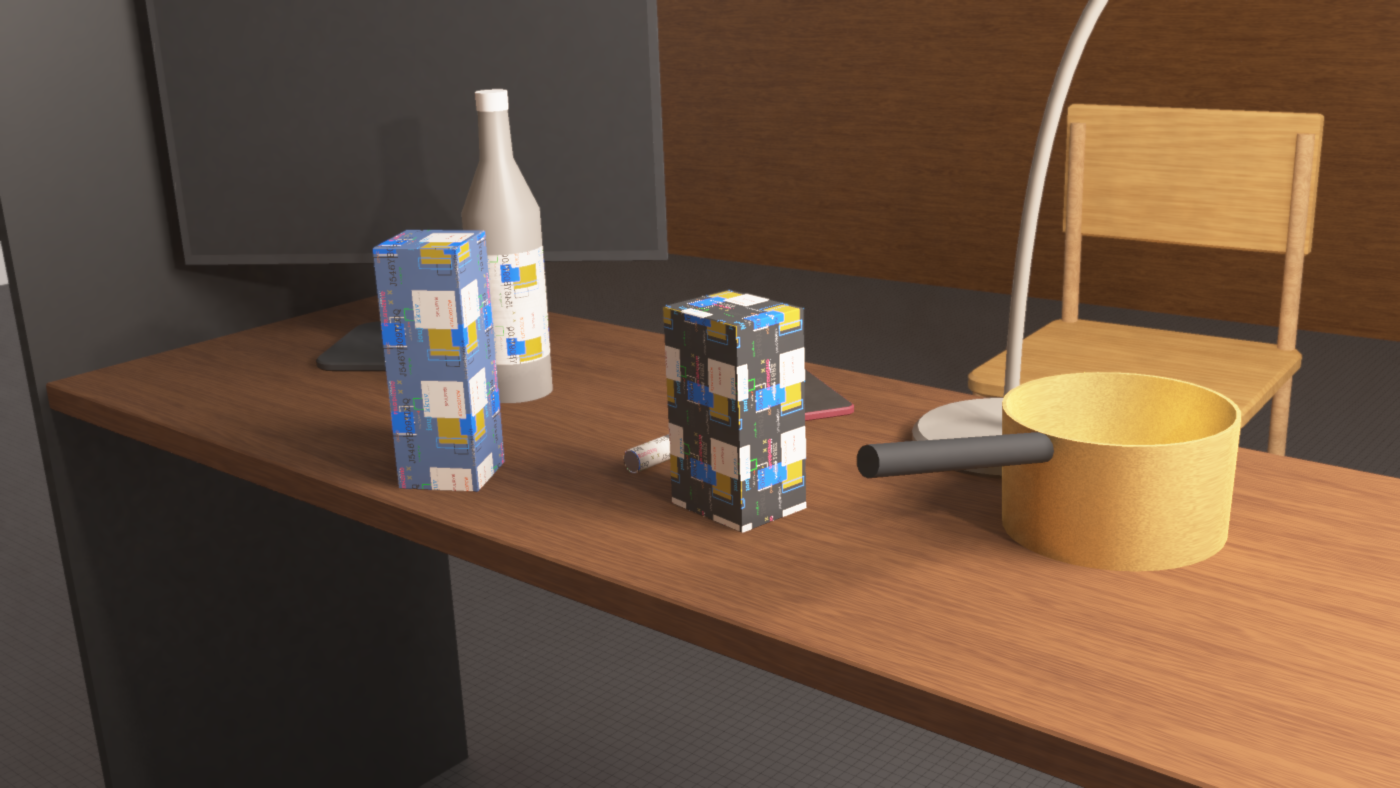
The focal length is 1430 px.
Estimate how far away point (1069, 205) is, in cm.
255.7
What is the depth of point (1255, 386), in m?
2.235
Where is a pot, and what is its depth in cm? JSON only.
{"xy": [1099, 481], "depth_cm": 99.8}
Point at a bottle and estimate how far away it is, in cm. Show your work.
Pixel: (510, 256)
Edges: (491, 90), (515, 402)
Apparent span = sqrt((515 - 491)^2 + (402 - 90)^2) = 313 px
True span: about 30.3 cm
Distance from the camera = focal length * true span / apparent span = 1430 * 30.3 / 313 = 138.4 cm
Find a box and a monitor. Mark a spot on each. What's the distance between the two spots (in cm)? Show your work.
Box: at (440, 358), depth: about 117.1 cm
Monitor: at (397, 127), depth: about 154.0 cm
Difference in the image plane: about 28.1 cm
Depth difference = 154.0 - 117.1 = 36.9 cm
Distance = sqrt(difference in the image plane^2 + depth difference^2) = sqrt(28.1^2 + 36.9^2) = 46.4 cm
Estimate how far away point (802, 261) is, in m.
5.054
